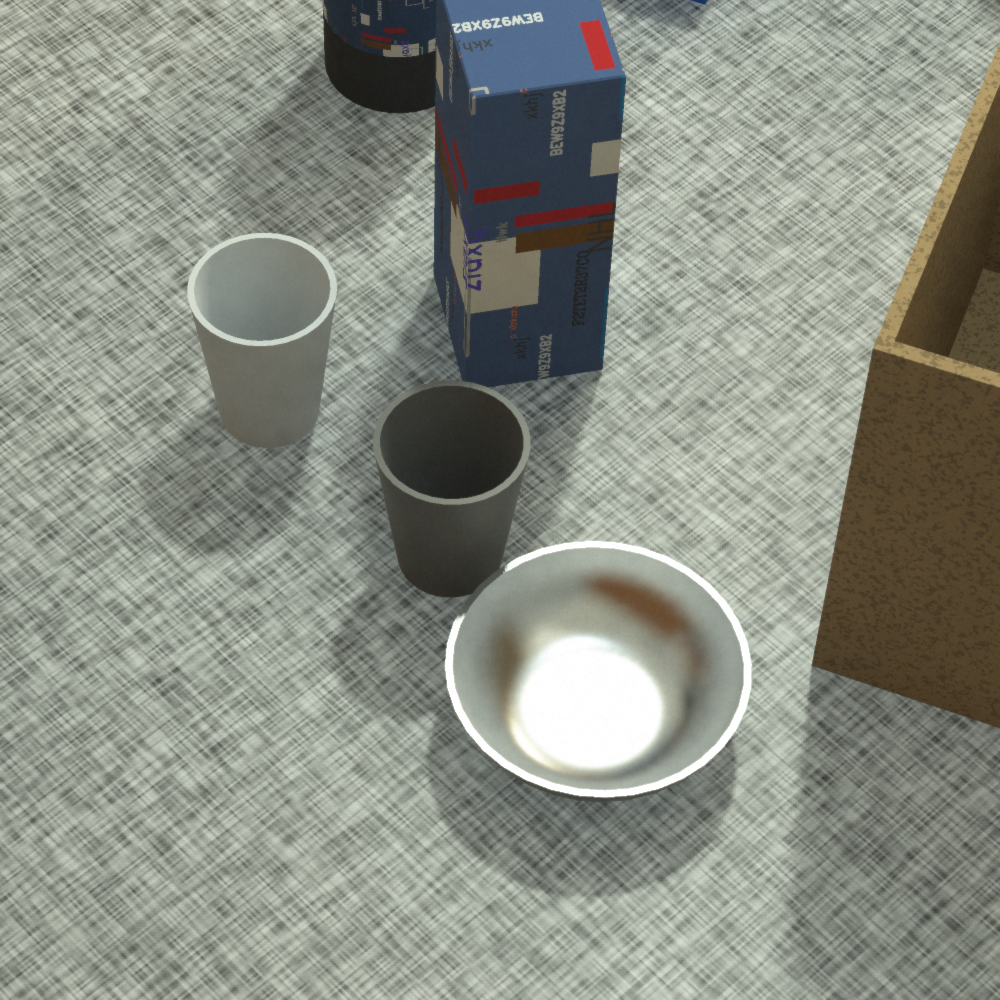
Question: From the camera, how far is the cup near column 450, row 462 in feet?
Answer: 4.4ft

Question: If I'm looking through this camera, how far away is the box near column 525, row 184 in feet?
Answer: 4.3ft

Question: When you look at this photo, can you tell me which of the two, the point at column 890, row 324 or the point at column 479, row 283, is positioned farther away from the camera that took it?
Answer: the point at column 479, row 283

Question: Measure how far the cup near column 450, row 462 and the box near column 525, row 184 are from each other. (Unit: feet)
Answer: 0.4ft

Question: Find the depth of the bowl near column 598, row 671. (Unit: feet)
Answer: 4.3ft

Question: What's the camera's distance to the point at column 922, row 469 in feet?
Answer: 3.9ft

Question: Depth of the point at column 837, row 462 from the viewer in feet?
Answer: 4.6ft

